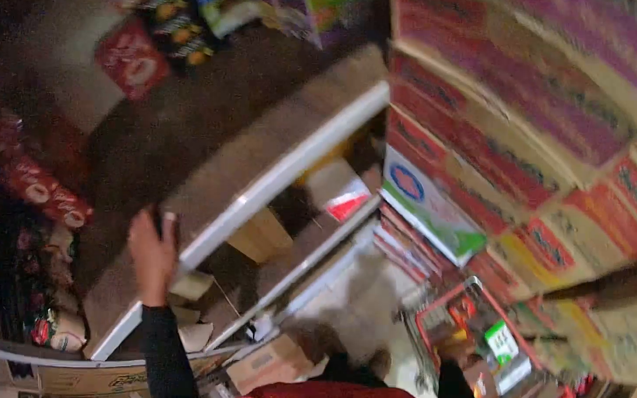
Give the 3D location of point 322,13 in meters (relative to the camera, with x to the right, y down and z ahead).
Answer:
(0.002, -0.356, 0.429)

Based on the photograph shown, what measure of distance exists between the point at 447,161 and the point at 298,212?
515mm

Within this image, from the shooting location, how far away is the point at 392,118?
0.489 meters

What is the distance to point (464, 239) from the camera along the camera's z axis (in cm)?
55.8

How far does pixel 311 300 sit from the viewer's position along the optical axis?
1.278m

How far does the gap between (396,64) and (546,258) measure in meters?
0.465

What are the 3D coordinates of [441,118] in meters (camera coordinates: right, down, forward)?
(0.188, -0.127, 0.373)

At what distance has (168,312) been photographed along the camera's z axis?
315 mm

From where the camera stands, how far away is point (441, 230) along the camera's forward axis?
0.624m

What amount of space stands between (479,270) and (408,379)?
77.7 centimetres

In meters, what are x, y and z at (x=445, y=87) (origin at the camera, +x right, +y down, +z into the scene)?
(0.169, -0.151, 0.311)

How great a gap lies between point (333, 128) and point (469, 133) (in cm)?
20.7

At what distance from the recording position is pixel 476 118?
297 mm

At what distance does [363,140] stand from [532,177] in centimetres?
61.5

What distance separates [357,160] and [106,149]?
719 millimetres

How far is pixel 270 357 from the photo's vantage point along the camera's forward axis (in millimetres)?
1037

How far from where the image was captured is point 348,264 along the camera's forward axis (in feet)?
4.225

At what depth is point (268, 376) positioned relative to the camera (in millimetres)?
937
